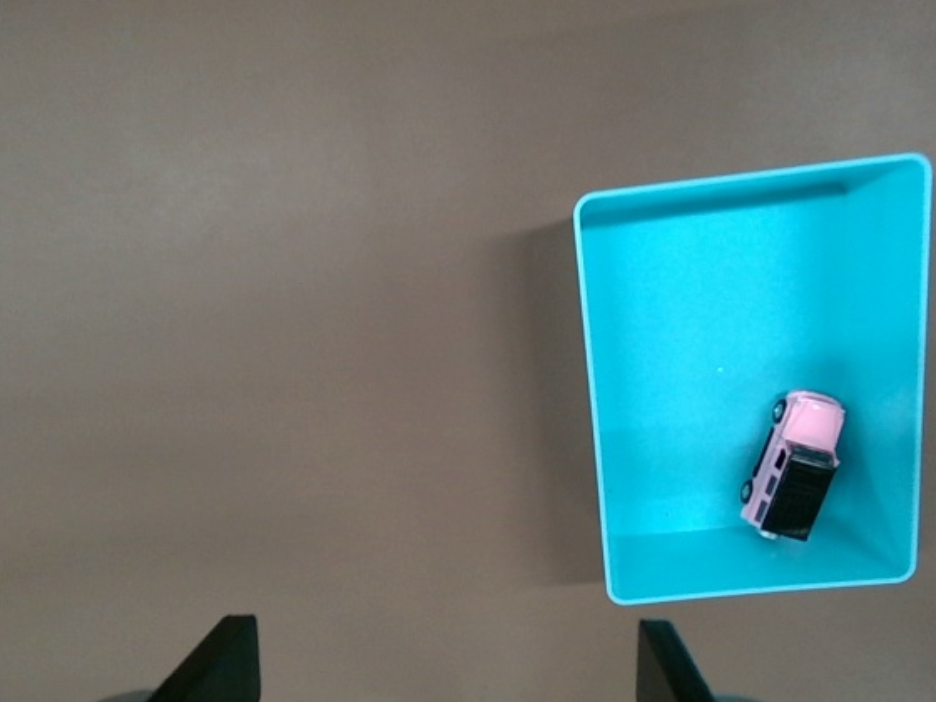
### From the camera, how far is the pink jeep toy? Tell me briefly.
Close to 50.5 cm.

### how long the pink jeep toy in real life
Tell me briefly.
Maybe 12.1 cm.

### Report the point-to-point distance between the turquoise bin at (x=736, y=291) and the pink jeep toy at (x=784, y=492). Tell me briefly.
Roughly 16.4 cm.

